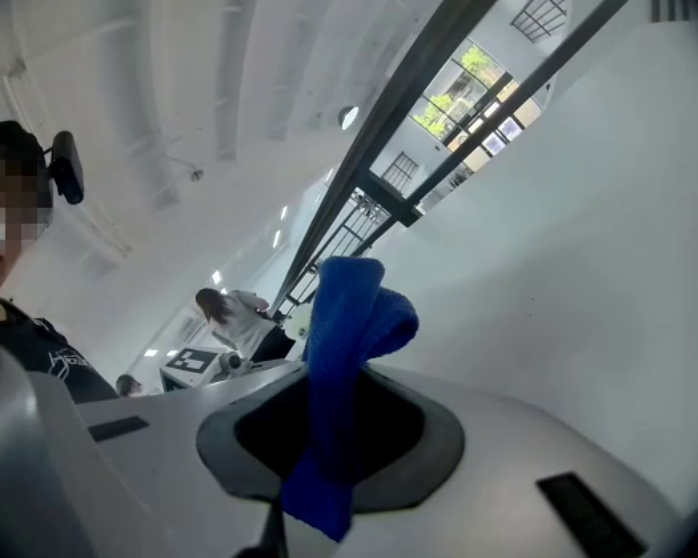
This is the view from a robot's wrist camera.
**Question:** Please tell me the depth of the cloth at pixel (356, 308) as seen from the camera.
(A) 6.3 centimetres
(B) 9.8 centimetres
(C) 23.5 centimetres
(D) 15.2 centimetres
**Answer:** B

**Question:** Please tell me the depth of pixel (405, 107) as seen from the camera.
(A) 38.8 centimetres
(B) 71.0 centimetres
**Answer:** A

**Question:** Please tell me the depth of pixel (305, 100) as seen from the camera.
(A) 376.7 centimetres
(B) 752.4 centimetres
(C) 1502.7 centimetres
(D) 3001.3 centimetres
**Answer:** A

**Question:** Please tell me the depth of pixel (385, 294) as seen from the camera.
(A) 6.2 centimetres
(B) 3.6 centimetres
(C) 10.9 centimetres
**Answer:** C

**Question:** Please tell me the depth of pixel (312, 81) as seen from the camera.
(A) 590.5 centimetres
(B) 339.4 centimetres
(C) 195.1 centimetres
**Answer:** B

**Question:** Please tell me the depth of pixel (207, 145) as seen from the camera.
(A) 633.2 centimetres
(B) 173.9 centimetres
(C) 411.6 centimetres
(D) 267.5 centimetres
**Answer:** D

